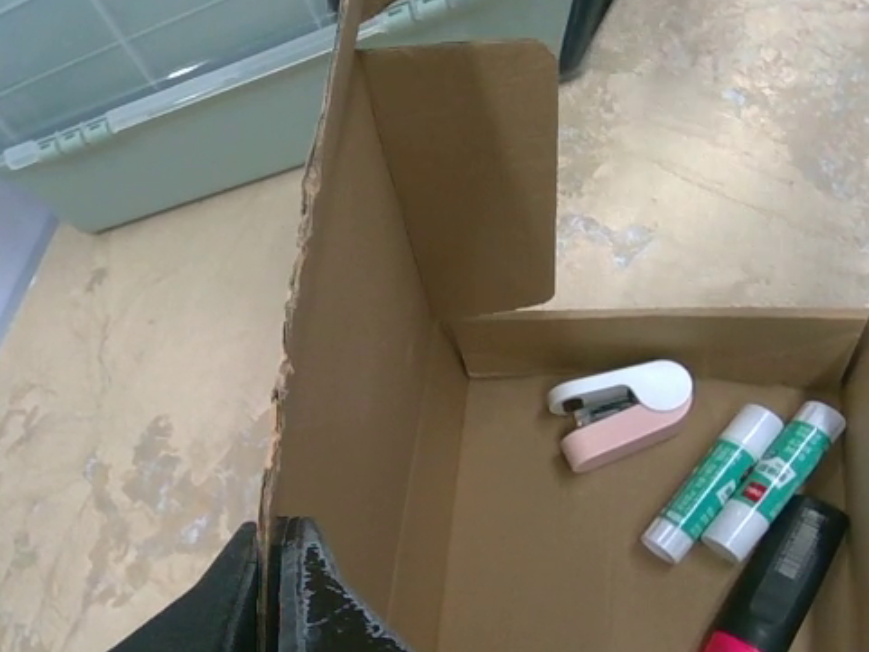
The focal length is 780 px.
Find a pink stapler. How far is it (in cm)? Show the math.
Location: (627, 403)
Endpoints: (577, 426), (693, 391)
Apparent span = √((693 − 577)² + (426 − 391)²) = 121 px
Actual span ≈ 5.5 cm
Distance = focal length × actual span / apparent span = 780 × 5.5 / 121 = 35.5 cm
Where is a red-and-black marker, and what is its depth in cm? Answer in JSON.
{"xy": [781, 578], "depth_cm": 32.8}
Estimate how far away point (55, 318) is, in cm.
60.4
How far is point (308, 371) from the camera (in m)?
0.173
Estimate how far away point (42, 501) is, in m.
0.532
